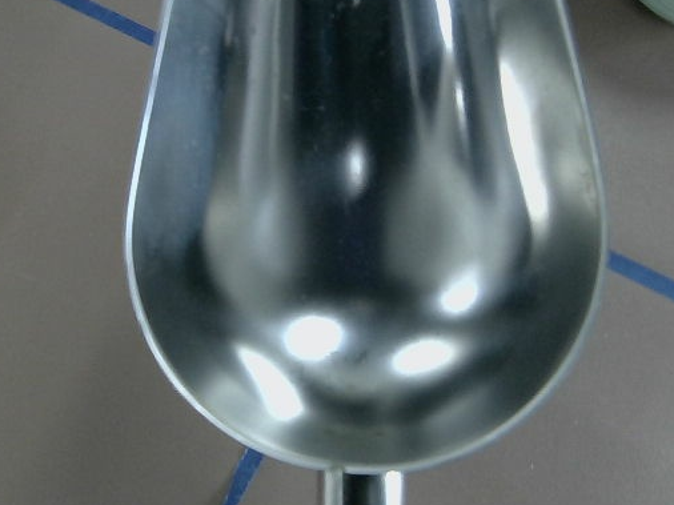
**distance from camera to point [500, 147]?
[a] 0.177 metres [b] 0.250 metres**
[a] 0.177 metres

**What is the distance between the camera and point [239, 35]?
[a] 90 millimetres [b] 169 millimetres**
[b] 169 millimetres

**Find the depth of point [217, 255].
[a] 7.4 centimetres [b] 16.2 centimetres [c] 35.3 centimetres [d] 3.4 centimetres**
[b] 16.2 centimetres

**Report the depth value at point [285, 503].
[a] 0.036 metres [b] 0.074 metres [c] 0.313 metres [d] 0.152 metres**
[c] 0.313 metres

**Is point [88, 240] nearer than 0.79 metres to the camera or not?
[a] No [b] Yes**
[b] Yes

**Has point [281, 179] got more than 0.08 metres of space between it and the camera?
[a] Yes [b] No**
[a] Yes

